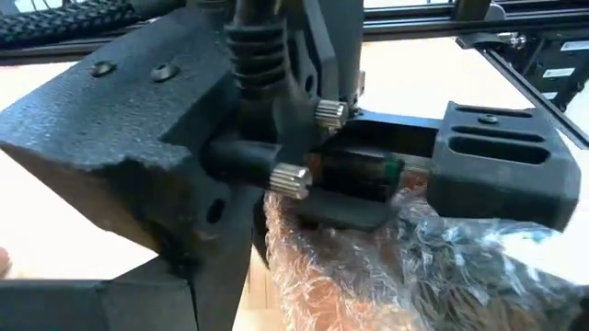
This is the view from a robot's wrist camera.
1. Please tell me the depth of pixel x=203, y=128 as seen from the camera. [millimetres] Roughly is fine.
Roughly 61 mm.
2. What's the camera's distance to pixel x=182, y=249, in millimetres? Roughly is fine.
Roughly 67 mm.
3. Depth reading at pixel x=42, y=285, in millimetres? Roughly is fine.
Roughly 34 mm.
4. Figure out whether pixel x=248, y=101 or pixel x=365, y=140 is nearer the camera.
Pixel x=248, y=101.
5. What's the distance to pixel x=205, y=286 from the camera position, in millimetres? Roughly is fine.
Roughly 63 mm.
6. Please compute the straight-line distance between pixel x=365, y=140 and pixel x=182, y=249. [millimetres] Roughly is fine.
Roughly 66 mm.
